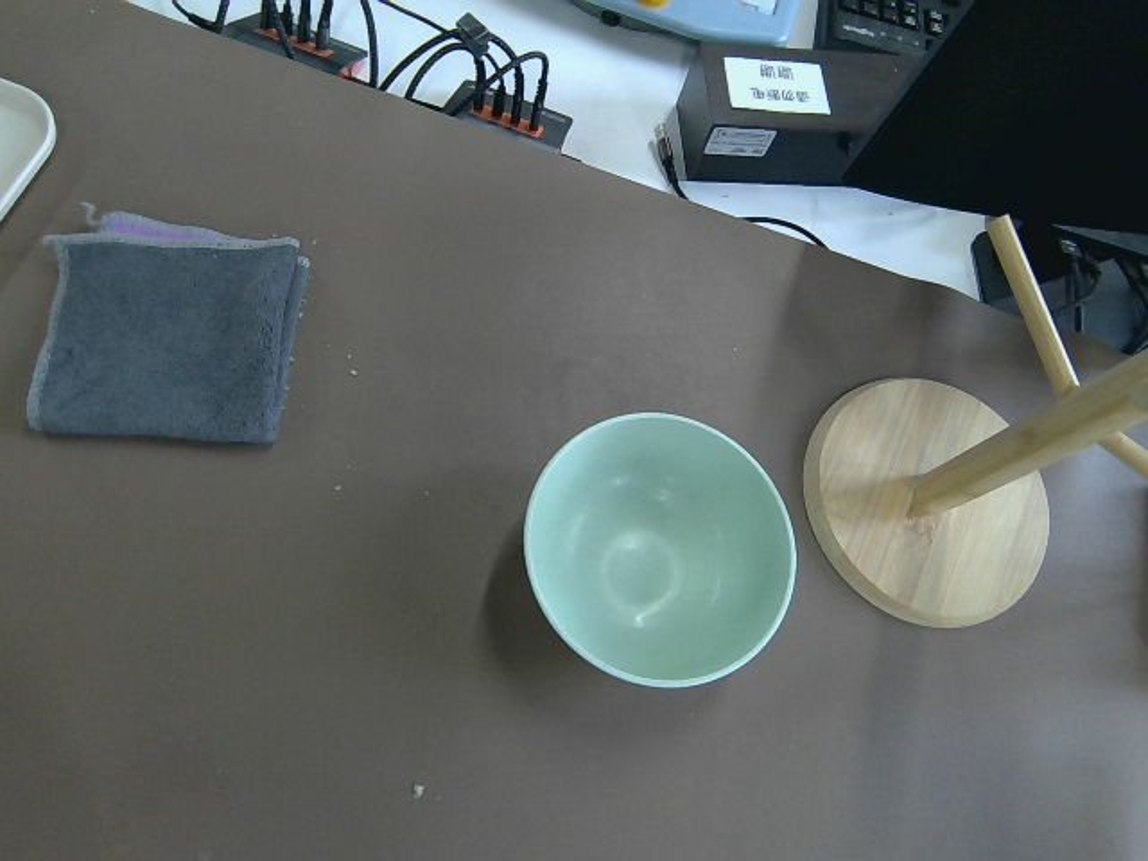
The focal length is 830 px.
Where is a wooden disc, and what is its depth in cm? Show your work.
Position in the image: (951, 569)
Edges: (850, 391), (999, 613)
Apparent size = √((999 - 850)² + (613 - 391)²) = 267 px
True size ≈ 15.0 cm
Distance from the camera = focal length × true size / apparent size = 830 × 15.0 / 267 = 46.6 cm
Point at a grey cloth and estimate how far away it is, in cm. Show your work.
Position in the image: (173, 318)
Edges: (49, 319), (291, 345)
Apparent size = √((291 - 49)² + (345 - 319)²) = 243 px
True size ≈ 12.6 cm
Distance from the camera = focal length × true size / apparent size = 830 × 12.6 / 243 = 43.0 cm
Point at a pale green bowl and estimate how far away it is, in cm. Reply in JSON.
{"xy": [659, 533], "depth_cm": 44.7}
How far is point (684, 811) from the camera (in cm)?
41.2
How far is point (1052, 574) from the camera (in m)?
0.490
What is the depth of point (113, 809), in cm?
37.3
